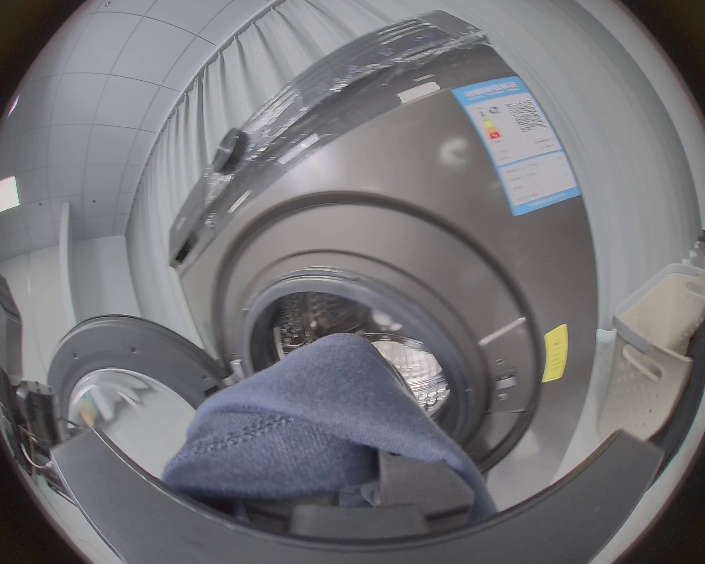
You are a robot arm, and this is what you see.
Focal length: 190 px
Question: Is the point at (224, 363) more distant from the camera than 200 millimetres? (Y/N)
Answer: Y.

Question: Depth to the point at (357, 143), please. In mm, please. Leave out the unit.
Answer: 138

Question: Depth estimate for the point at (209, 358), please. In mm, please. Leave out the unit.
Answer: 266

